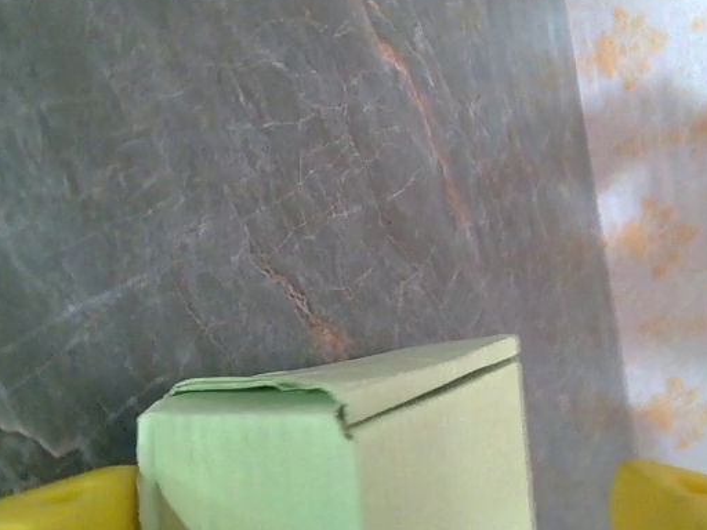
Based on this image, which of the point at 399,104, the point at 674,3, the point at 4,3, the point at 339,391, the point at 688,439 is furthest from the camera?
the point at 688,439

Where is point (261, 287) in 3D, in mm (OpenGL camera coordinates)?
(-24, -6, -140)

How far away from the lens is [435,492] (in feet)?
0.327

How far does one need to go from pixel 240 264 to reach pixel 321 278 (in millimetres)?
29

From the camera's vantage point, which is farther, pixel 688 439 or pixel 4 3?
pixel 688 439

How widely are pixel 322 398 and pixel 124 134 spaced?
0.237ft

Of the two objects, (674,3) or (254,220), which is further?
(674,3)

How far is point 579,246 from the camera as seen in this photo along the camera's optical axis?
36.8 cm

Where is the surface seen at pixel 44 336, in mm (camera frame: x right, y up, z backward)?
(-56, -13, -99)

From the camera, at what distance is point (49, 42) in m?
0.107

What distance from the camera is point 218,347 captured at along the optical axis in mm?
128

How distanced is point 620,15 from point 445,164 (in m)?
0.274

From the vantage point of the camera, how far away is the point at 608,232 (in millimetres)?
425

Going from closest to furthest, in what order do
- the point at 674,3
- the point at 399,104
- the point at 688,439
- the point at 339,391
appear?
1. the point at 339,391
2. the point at 399,104
3. the point at 674,3
4. the point at 688,439

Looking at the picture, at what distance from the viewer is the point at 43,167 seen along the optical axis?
4.06 inches

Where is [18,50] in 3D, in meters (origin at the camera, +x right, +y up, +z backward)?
(-0.061, 0.039, -0.103)

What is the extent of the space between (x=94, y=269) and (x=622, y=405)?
417mm

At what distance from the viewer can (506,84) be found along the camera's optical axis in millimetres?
295

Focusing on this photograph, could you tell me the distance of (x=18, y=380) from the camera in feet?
0.311

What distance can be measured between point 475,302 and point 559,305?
113 millimetres

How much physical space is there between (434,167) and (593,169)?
261 millimetres

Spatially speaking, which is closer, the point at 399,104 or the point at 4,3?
the point at 4,3

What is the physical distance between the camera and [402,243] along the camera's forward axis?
0.637 ft
